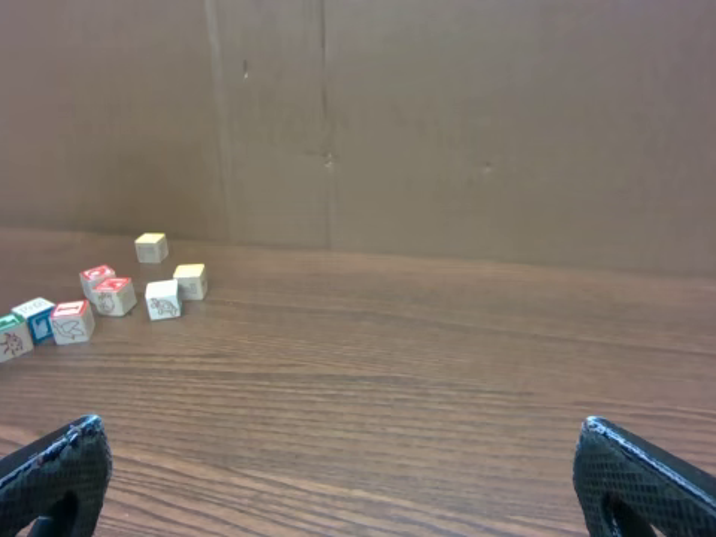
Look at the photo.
Prompt: How far must I push the gripper forward so the fingertips line up with the pale block seen at (x=72, y=318)?
Response: 319 mm.

Prompt: how far is the pale block seen at (x=72, y=318) off the gripper centerline, left or right?
Response: Left by 253 mm.

